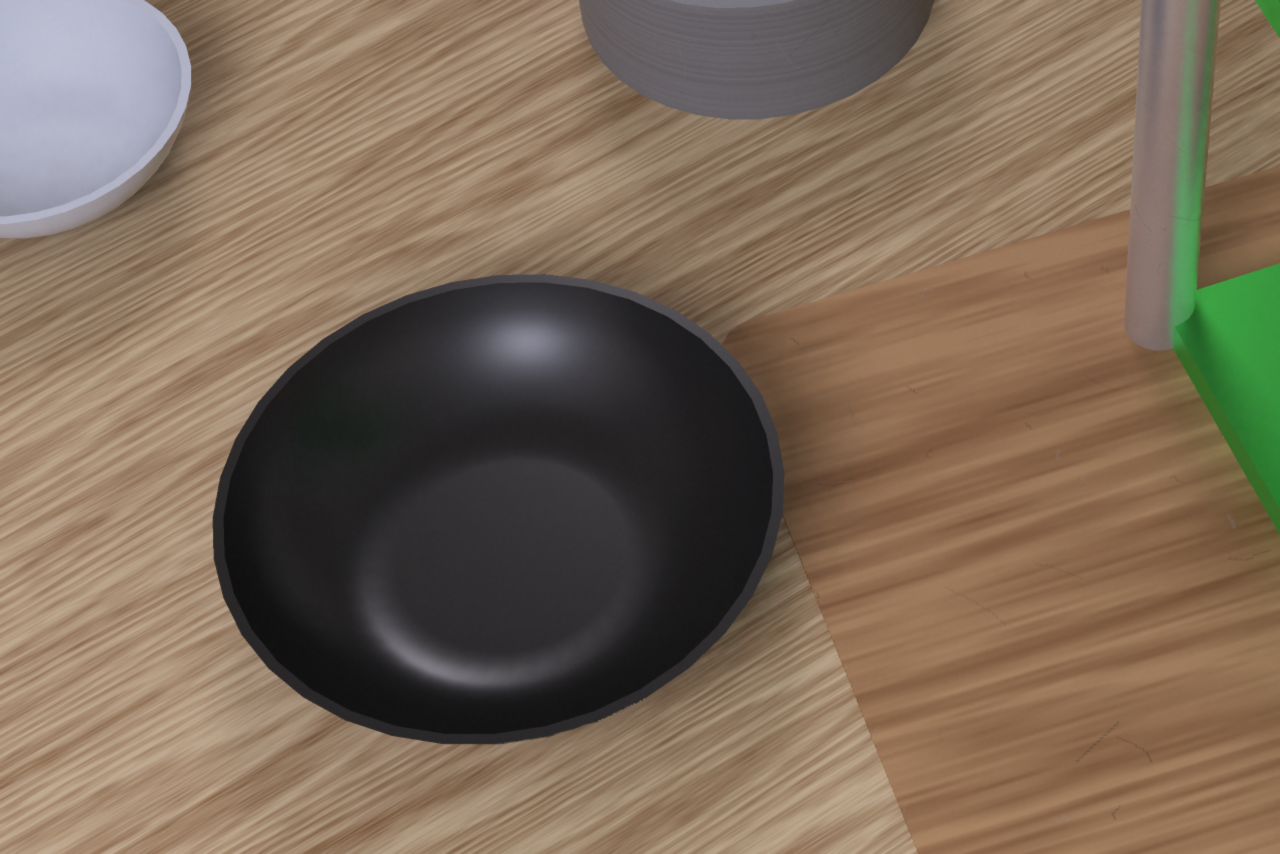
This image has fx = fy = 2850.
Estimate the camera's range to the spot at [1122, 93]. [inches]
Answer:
34.3 inches
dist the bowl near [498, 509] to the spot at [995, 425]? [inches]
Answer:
5.6 inches
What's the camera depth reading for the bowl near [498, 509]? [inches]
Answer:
31.3 inches
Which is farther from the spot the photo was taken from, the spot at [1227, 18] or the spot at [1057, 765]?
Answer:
the spot at [1227, 18]
